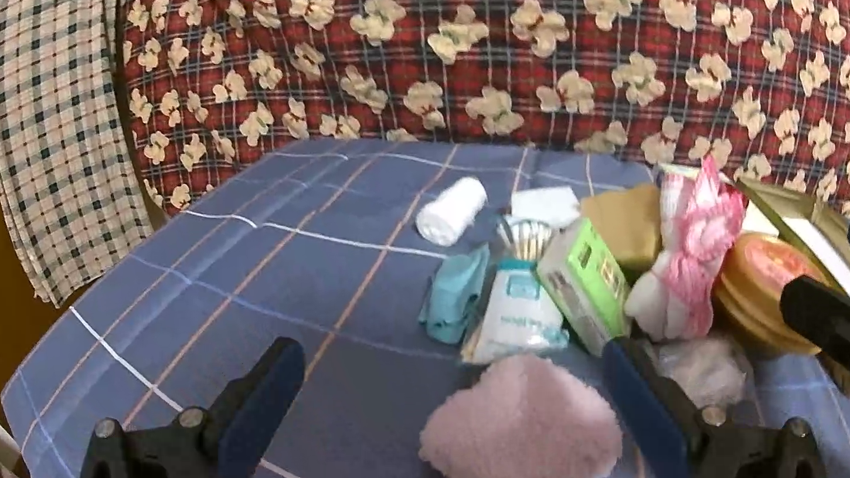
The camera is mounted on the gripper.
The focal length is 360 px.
What's the grasp width for the white roll? Give it in cm.
Answer:
3.7
Give me the direct distance from the pink fluffy cloth at pixel (528, 438) to the blue checked table cloth at pixel (307, 248). Give it in cm.
Answer:
22.5
Order the pink fluffy cloth at pixel (528, 438) and the blue checked table cloth at pixel (307, 248) by distance to the camera: which is closest?
Answer:
pink fluffy cloth
distance from camera to the white roll? Give it in cm.
Answer:
28.1
